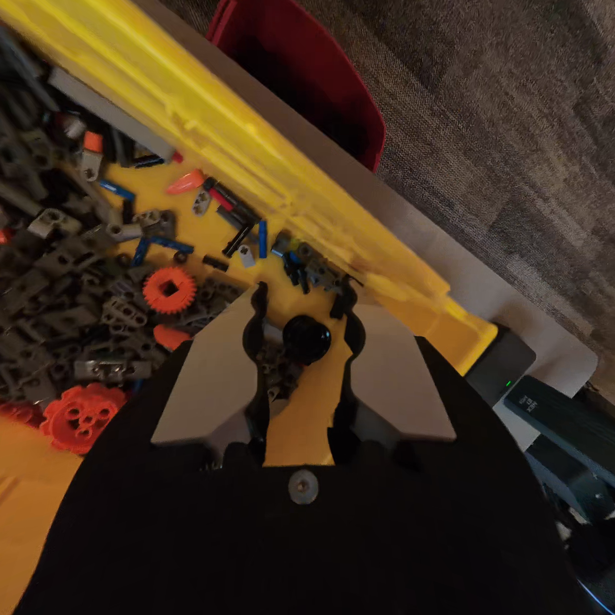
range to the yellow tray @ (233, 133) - 76 millimeters.
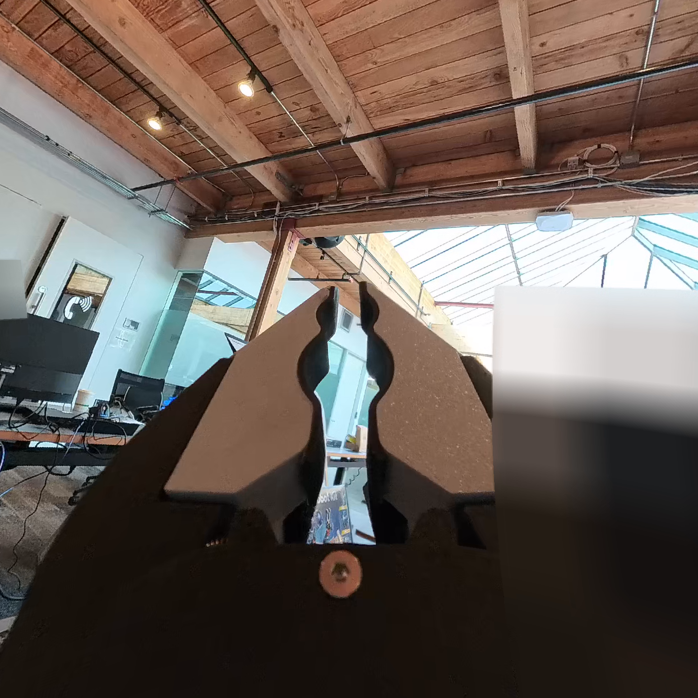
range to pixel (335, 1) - 2062 millimeters.
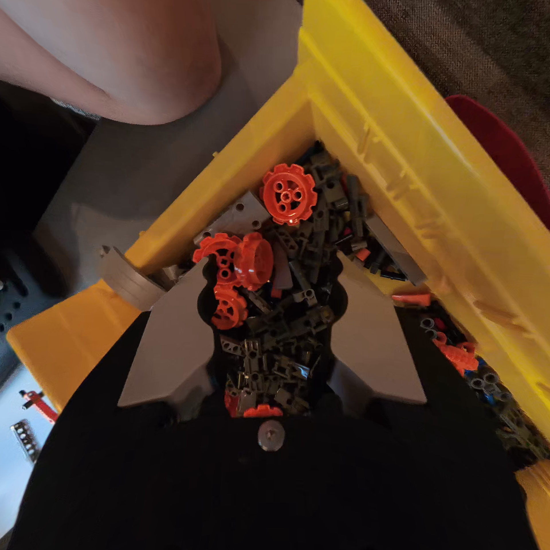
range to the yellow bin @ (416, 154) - 79 millimeters.
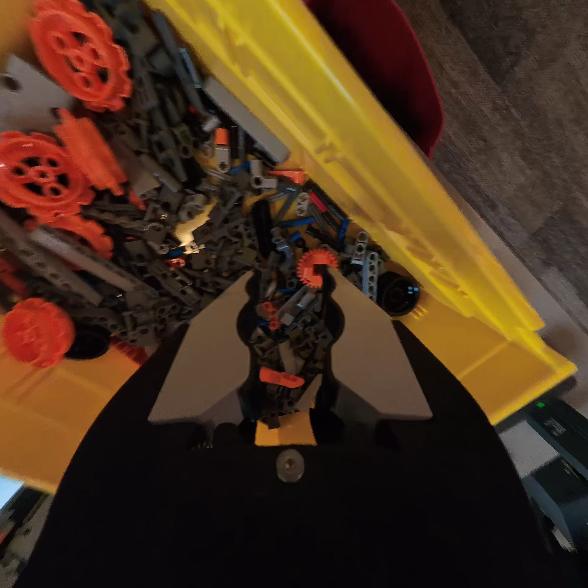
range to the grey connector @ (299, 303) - 187 millimeters.
